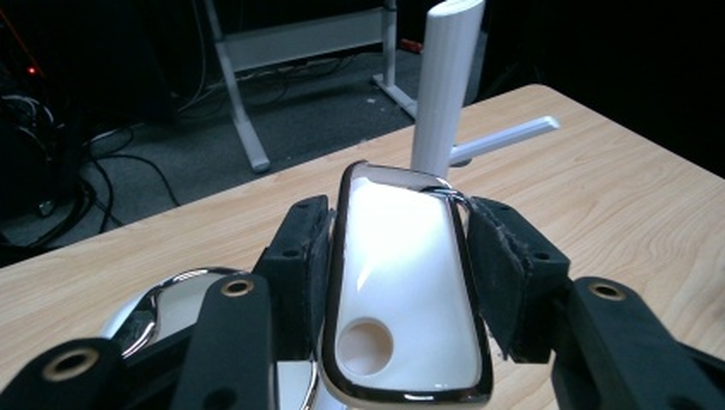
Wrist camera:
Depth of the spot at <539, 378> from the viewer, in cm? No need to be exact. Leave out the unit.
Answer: 29
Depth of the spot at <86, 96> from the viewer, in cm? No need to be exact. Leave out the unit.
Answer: 162
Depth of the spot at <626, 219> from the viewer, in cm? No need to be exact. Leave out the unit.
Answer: 40
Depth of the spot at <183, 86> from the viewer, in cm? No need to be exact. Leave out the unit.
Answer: 179
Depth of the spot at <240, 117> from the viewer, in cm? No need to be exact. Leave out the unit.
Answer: 160
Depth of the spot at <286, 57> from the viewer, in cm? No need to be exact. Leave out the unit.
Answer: 161
